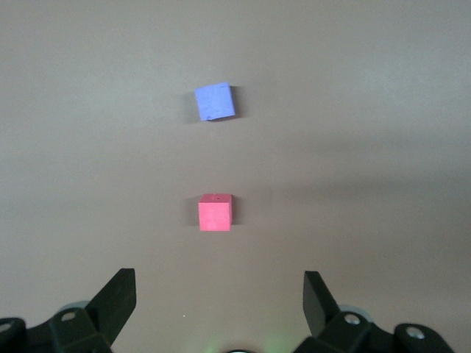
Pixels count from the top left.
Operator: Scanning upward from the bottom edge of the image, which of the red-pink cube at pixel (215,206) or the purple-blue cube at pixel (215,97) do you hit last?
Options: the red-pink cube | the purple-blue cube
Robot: the purple-blue cube
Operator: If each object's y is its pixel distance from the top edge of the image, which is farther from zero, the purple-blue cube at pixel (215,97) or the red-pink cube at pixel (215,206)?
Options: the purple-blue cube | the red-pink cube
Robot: the red-pink cube
